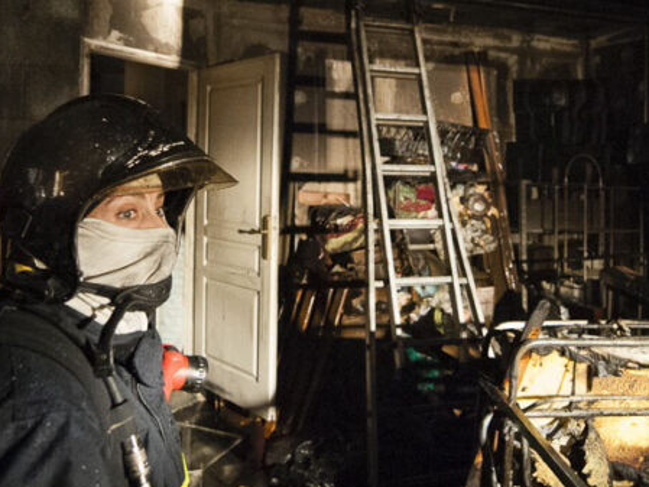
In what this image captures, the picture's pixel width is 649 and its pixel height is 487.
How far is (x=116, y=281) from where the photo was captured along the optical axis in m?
1.77

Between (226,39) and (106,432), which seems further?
(226,39)

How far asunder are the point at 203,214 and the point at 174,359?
3576mm

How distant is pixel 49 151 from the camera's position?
5.66ft

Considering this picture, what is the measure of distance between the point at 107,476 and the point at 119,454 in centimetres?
13

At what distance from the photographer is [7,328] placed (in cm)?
153

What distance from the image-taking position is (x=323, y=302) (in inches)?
226

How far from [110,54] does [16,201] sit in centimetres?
325

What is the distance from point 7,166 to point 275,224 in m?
2.95

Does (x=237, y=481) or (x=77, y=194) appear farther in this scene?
(x=237, y=481)

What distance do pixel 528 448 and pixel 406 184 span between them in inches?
141

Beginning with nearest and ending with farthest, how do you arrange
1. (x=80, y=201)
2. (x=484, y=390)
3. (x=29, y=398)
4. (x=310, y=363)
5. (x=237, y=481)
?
(x=29, y=398), (x=80, y=201), (x=484, y=390), (x=237, y=481), (x=310, y=363)

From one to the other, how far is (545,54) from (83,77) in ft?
15.3

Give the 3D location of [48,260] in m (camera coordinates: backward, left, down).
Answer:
(-1.70, 0.68, 0.04)

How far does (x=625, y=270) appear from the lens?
6.08 meters

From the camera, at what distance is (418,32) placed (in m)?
4.41

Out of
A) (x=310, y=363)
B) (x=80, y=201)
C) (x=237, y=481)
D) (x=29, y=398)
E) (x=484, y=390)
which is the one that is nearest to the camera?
(x=29, y=398)

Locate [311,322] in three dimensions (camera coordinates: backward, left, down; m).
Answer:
(-5.72, 0.11, 0.63)

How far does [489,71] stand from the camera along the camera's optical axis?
6.63 meters

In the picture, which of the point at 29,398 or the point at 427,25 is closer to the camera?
the point at 29,398

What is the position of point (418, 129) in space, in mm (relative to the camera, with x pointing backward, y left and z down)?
(-6285, -885, -1088)

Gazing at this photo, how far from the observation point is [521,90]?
21.6 ft

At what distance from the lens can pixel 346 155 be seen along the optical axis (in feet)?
20.5
